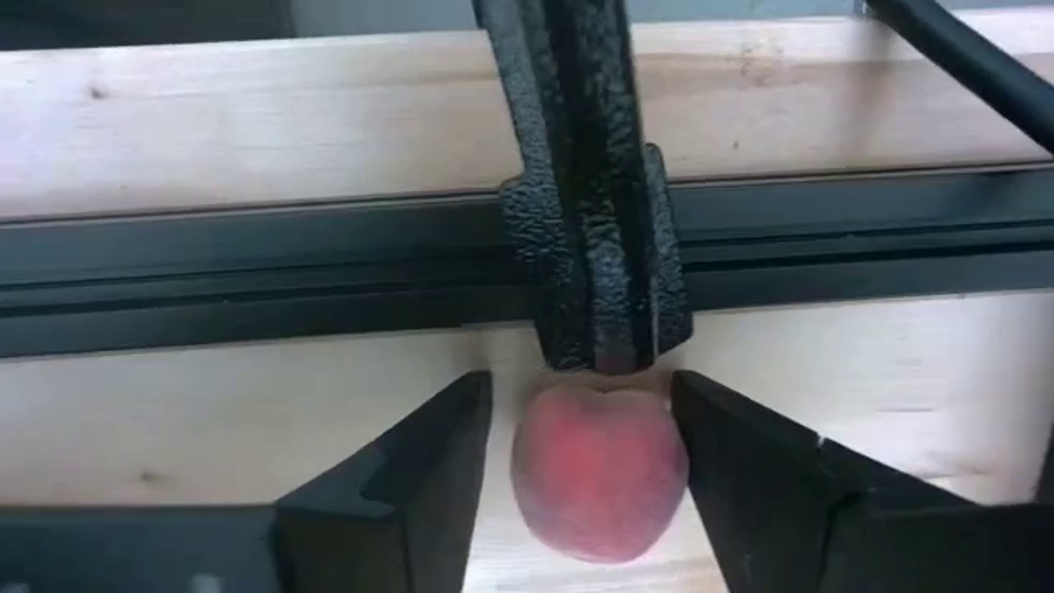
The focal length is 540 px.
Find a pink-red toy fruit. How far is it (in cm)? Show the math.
Location: (600, 471)
Edge pixels: (510, 474), (688, 462)
Apparent span = √((688 - 510)² + (474 - 462)²) = 178 px
Actual span ≈ 3.1 cm
Distance = focal length × actual span / apparent span = 540 × 3.1 / 178 = 9.4 cm
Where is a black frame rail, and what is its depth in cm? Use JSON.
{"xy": [247, 270], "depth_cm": 8.8}
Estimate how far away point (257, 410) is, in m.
0.098
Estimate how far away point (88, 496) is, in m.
0.101
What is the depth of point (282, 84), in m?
0.080
